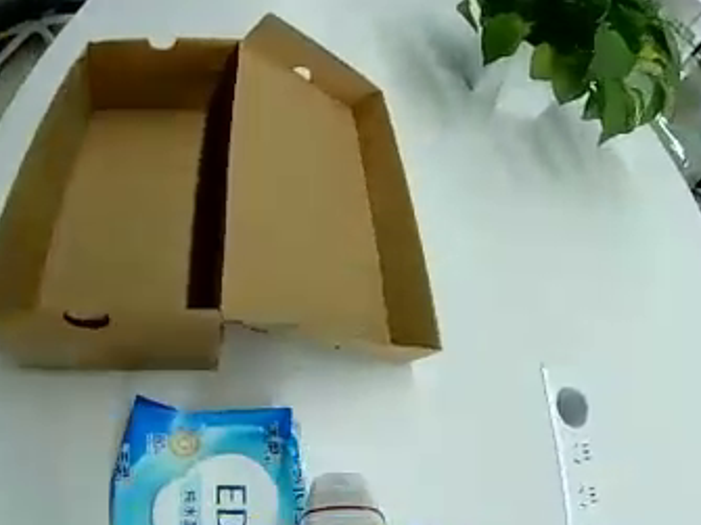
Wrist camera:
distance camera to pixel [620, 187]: 61 cm
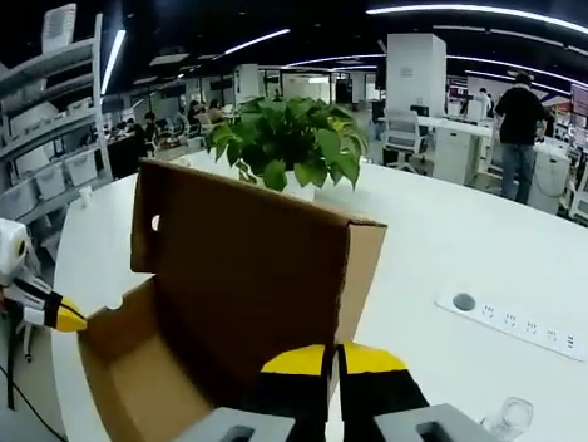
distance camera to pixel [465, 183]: 253 cm
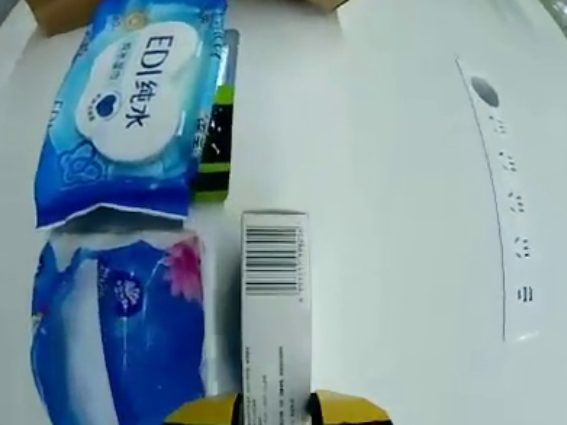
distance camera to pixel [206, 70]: 17 cm
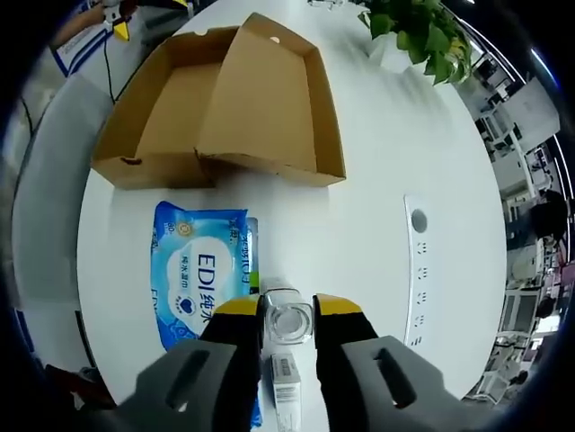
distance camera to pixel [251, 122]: 19 cm
